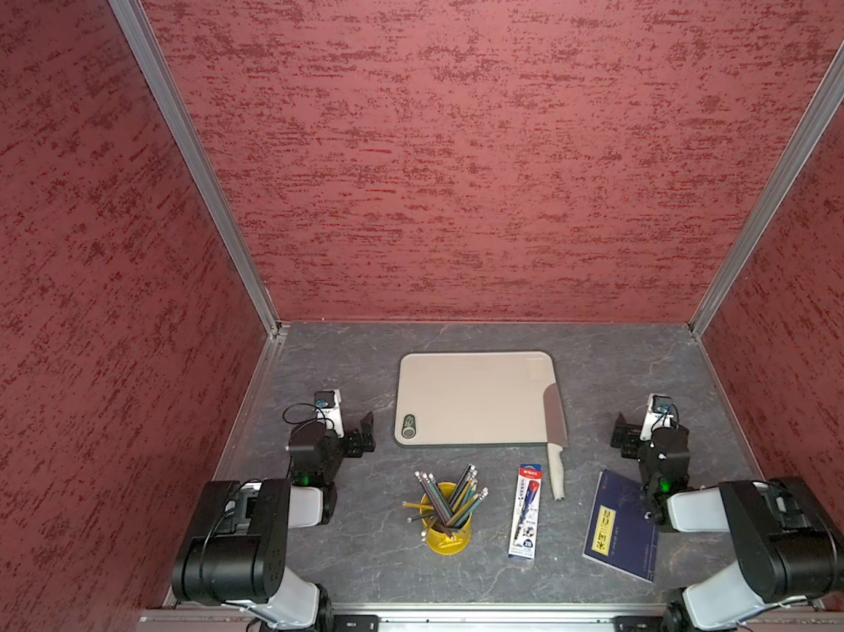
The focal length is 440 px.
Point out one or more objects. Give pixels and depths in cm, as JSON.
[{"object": "pencils bunch in cup", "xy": [447, 517], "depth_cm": 81.6}, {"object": "yellow pencil cup", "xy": [439, 540], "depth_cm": 78.3}, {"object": "red blue pencil box", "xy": [527, 494], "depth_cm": 90.7}]
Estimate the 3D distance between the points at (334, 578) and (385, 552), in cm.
10.0
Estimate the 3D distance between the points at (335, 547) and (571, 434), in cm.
55.2
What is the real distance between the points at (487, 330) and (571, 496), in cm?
50.7
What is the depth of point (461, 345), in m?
1.191
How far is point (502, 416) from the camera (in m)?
1.034
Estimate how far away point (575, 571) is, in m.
0.831
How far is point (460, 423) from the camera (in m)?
1.020
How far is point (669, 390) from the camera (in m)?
1.099
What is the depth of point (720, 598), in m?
0.581
